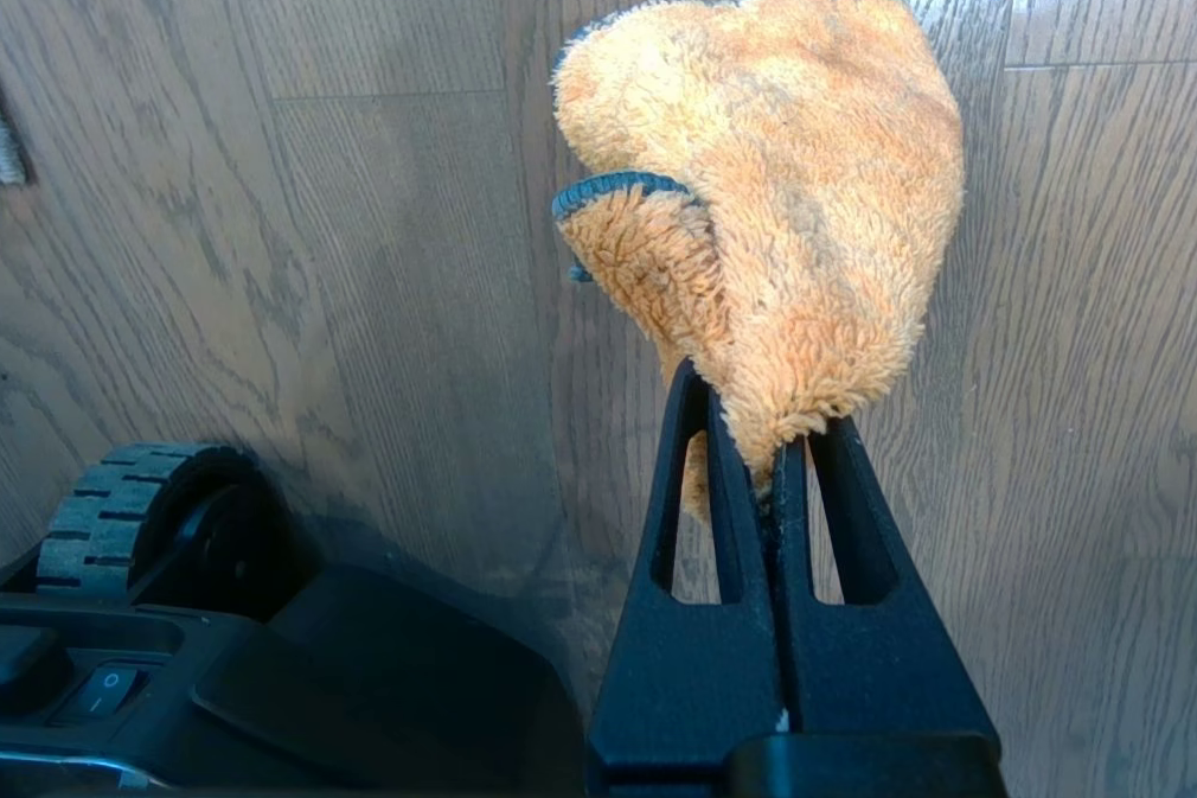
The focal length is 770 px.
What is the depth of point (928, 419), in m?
0.48
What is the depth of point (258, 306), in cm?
46.2
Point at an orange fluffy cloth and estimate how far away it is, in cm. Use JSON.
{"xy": [761, 109], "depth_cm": 17.0}
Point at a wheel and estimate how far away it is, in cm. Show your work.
Position in the image: (171, 522)
Endpoints: (55, 514), (287, 532)
Span in pixels = √((287 - 55)² + (532 - 514)²) = 233 px
True span ≈ 13.8 cm
Depth = focal length · true span / span in pixels = 770 · 13.8 / 233 = 45.6 cm
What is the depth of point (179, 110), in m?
0.41
